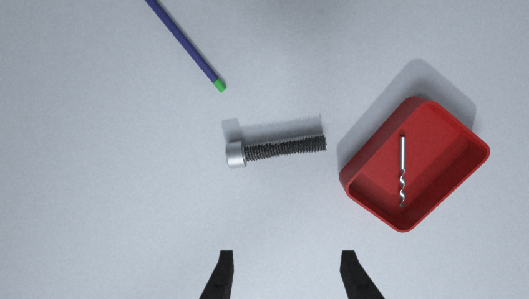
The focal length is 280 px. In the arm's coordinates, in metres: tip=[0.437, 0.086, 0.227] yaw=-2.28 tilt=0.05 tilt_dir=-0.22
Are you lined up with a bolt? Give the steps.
Bolt: pixel (262, 151)
Where the gripper would land: (280, 159)
Error right in the image ~ -0.017 m
Error up in the image ~ 0.013 m
Image right, in the arm's axes = (cos(yaw), sin(yaw)) = (cos(-2.28), sin(-2.28)) = (-0.651, -0.759)
Image up, in the arm's axes = (-sin(yaw), cos(yaw)) = (0.759, -0.651)
Move = error right * image right + error up * image up = -0.017 * (-0.651, -0.759) + 0.013 * (0.759, -0.651) = (0.021, 0.004) m
Goal = tip + move = (0.437, 0.086) + (0.021, 0.004) = (0.458, 0.090) m
Length of the move = sqrt(0.021**2 + 0.004**2) = 0.021 m
Lined up (within 0.02 m)? 0.021 >= 0.02, so no
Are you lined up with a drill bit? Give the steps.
Drill bit: pixel (402, 167)
Where the gripper would land: (280, 159)
Error right in the image ~ 0.115 m
Error up in the image ~ -0.005 m
Image right, in the arm's axes = (cos(yaw), sin(yaw)) = (cos(-2.28), sin(-2.28)) = (-0.651, -0.759)
Image up, in the arm's axes = (-sin(yaw), cos(yaw)) = (0.759, -0.651)
Move = error right * image right + error up * image up = 0.115 * (-0.651, -0.759) + (-0.005) * (0.759, -0.651) = (-0.079, -0.084) m
Goal = tip + move = (0.437, 0.086) + (-0.079, -0.084) = (0.358, 0.002) m
Length of the move = sqrt((-0.079)**2 + (-0.084)**2) = 0.115 m
Lined up (within 0.02 m)? 0.115 >= 0.02, so no
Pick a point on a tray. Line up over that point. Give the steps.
Tray: pixel (427, 163)
Where the gripper would land: (280, 159)
Error right in the image ~ 0.141 m
Error up in the image ~ -0.003 m
Image right, in the arm's axes = (cos(yaw), sin(yaw)) = (cos(-2.28), sin(-2.28)) = (-0.651, -0.759)
Image up, in the arm's axes = (-sin(yaw), cos(yaw)) = (0.759, -0.651)
Move = error right * image right + error up * image up = 0.141 * (-0.651, -0.759) + (-0.003) * (0.759, -0.651) = (-0.094, -0.105) m
Goal = tip + move = (0.437, 0.086) + (-0.094, -0.105) = (0.343, -0.019) m
Length of the move = sqrt((-0.094)**2 + (-0.105)**2) = 0.141 m
Already lined up (within 0.02 m)? 0.141 >= 0.02, so no
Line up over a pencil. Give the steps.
Pencil: pixel (186, 44)
Where the gripper would land: (280, 159)
Error right in the image ~ -0.081 m
Error up in the image ~ 0.106 m
Image right, in the arm's axes = (cos(yaw), sin(yaw)) = (cos(-2.28), sin(-2.28)) = (-0.651, -0.759)
Image up, in the arm's axes = (-sin(yaw), cos(yaw)) = (0.759, -0.651)
Move = error right * image right + error up * image up = -0.081 * (-0.651, -0.759) + 0.106 * (0.759, -0.651) = (0.133, -0.008) m
Goal = tip + move = (0.437, 0.086) + (0.133, -0.008) = (0.570, 0.078) m
Length of the move = sqrt(0.133**2 + (-0.008)**2) = 0.133 m
Already lined up (within 0.02 m)? 0.133 >= 0.02, so no
